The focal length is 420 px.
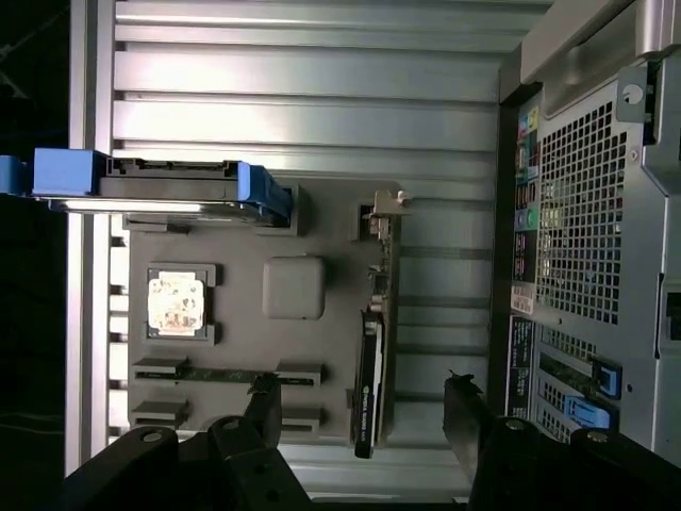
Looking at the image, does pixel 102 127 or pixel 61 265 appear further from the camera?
pixel 61 265

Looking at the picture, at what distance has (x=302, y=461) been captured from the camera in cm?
34.7

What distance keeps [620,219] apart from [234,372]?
277 millimetres

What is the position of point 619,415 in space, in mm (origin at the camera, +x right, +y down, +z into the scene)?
(131, 72, 193)

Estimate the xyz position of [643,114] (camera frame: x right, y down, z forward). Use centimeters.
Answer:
(13.4, -6.5, 18.3)

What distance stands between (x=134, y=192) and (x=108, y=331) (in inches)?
8.22

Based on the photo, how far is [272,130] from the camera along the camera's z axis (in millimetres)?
338

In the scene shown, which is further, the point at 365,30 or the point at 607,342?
the point at 365,30

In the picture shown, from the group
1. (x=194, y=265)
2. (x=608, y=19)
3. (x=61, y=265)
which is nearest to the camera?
(x=608, y=19)

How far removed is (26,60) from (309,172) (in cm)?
134.2

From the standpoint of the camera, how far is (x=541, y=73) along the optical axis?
0.26m

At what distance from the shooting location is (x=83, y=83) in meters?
0.34

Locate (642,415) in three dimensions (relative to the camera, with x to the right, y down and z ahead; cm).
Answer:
(13.1, 6.7, 17.9)

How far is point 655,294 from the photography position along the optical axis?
0.17 meters

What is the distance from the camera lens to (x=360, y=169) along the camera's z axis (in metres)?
0.34

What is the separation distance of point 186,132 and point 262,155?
6.5 cm

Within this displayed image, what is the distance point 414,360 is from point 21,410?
4.670ft

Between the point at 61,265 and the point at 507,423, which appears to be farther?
the point at 61,265

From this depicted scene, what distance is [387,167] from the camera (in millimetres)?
337

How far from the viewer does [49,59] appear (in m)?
1.20

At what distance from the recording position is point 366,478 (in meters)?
0.35

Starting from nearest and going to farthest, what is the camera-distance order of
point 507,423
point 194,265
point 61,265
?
1. point 507,423
2. point 194,265
3. point 61,265

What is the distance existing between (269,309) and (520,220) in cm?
21.0
